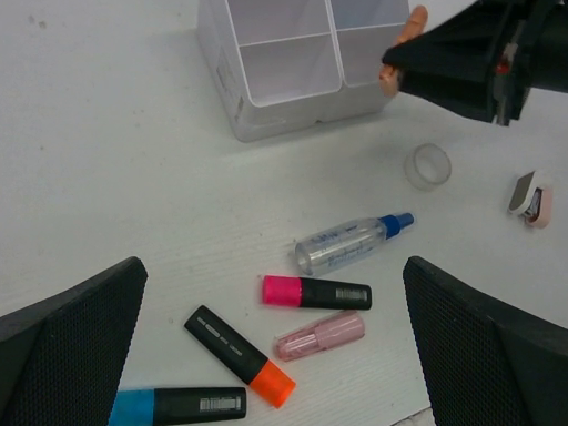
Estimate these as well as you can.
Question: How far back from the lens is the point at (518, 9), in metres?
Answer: about 0.283 metres

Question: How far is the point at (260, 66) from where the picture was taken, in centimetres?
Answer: about 39.8 centimetres

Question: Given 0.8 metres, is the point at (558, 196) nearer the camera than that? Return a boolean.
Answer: true

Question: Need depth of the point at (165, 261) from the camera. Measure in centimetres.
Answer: about 38.1 centimetres

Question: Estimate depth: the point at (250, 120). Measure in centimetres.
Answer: about 39.4 centimetres

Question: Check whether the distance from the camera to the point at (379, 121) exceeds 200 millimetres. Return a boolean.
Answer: true

